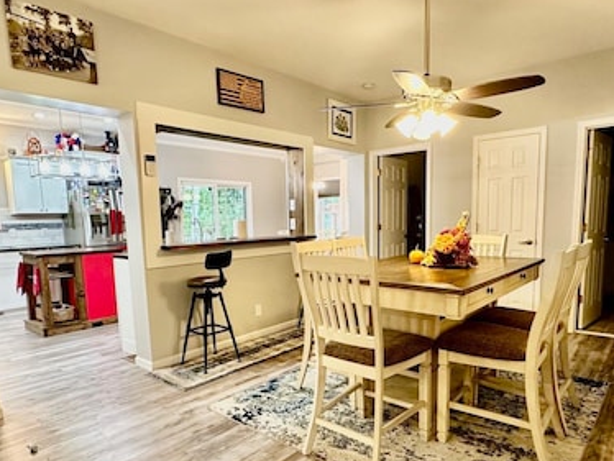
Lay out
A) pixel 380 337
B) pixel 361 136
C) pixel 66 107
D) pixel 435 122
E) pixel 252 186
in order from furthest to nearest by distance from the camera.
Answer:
pixel 252 186
pixel 361 136
pixel 66 107
pixel 435 122
pixel 380 337

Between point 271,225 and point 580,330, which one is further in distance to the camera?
point 271,225

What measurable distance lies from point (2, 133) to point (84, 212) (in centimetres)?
153

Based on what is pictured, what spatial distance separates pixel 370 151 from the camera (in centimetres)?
565

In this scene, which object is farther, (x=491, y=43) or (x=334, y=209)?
(x=334, y=209)

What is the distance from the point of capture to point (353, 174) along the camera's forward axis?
19.1 ft

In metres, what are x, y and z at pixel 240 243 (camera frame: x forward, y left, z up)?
(4.10, 0.64, -0.15)

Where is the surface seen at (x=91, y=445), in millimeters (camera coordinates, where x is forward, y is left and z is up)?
(2260, 1209, -1213)

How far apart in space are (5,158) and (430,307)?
6569 millimetres

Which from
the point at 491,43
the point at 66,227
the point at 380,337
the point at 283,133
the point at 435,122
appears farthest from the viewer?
the point at 66,227

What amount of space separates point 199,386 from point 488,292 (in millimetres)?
2123

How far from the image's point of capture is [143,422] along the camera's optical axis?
98.6 inches

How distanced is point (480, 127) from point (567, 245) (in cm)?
156

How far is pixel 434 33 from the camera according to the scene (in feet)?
11.8

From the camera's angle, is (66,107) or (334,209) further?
(334,209)

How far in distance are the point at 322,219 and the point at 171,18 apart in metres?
7.21

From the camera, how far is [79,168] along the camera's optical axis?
557 centimetres

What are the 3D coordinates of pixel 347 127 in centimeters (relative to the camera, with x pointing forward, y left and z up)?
(539, -51, 126)

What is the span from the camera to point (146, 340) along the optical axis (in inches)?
135

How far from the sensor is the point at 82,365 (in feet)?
11.7

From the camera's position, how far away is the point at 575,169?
4148 mm

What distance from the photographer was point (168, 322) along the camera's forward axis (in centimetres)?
351

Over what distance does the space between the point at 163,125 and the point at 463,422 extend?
10.3 feet
